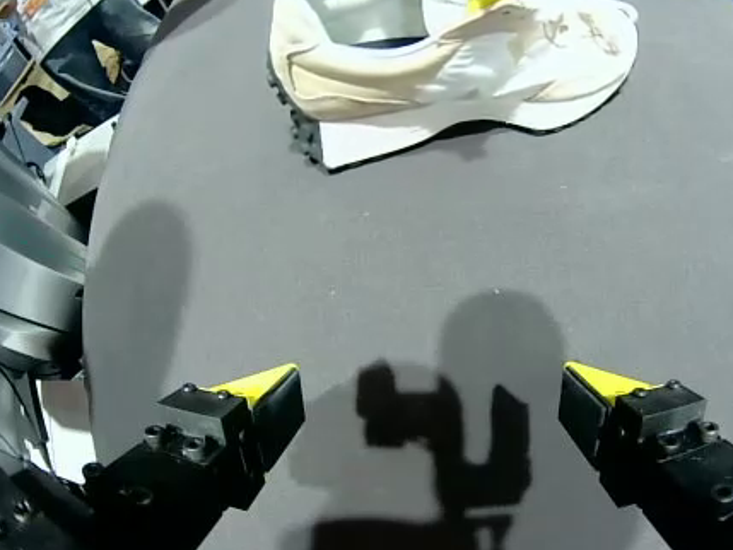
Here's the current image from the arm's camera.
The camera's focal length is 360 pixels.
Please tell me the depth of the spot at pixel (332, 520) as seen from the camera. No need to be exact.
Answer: 7 inches
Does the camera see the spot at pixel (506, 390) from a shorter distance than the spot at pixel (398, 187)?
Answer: Yes
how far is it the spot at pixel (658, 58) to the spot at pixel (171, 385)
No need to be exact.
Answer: 20 inches
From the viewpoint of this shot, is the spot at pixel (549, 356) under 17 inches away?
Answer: Yes
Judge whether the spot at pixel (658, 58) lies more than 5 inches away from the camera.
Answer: Yes
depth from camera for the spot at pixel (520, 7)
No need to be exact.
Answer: 6 inches
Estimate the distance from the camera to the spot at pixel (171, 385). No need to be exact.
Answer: 9 inches
